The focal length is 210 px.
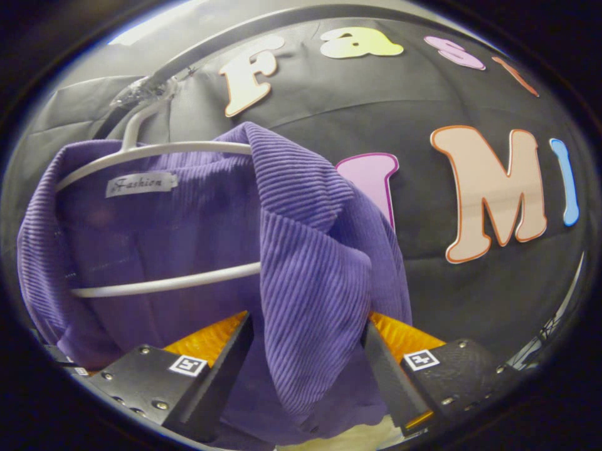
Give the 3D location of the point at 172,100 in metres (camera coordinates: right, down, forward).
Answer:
(-0.540, -0.603, 0.552)

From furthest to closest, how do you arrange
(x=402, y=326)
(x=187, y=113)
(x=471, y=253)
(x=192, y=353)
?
1. (x=187, y=113)
2. (x=471, y=253)
3. (x=402, y=326)
4. (x=192, y=353)

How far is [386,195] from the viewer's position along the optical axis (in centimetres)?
36.2

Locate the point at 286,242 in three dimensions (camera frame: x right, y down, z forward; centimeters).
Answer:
(-0.7, 1.0, 9.9)

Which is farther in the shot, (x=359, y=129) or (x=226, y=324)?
(x=359, y=129)

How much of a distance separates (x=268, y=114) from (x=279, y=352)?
0.54 m

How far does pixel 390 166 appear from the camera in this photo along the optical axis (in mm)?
348

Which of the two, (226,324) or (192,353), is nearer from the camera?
(192,353)

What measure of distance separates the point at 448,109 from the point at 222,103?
0.62 metres

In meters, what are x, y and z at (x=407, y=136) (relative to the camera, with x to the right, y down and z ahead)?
(0.215, -0.206, 0.331)

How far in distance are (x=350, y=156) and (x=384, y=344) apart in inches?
14.82

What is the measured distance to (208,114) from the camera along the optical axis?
1.654ft

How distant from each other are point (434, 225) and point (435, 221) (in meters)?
0.01

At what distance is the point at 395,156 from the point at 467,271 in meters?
0.32

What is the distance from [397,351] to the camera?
74 millimetres

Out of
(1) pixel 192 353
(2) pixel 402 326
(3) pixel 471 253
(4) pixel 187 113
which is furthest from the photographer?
(4) pixel 187 113

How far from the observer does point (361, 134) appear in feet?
1.19

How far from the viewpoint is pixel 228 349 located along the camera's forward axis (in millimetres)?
82

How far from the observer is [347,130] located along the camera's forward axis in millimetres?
372

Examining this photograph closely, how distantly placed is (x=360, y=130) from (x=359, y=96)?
0.364 ft

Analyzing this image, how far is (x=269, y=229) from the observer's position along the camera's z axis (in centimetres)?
9.9

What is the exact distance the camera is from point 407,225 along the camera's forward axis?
1.177ft

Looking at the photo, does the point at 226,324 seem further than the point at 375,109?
No
